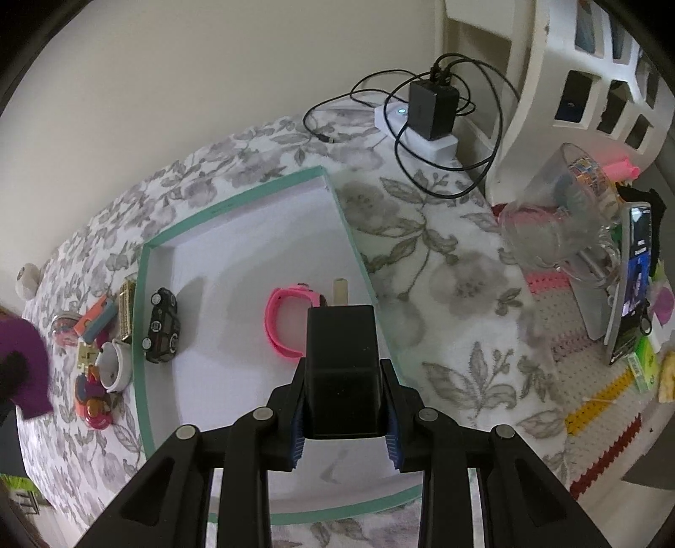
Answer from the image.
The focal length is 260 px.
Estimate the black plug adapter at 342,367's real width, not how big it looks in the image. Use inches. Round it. 1 inch.
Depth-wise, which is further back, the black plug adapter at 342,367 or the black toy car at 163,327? The black toy car.
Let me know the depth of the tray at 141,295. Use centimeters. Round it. 22 centimeters.
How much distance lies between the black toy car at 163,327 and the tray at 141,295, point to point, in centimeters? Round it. 7 centimeters.
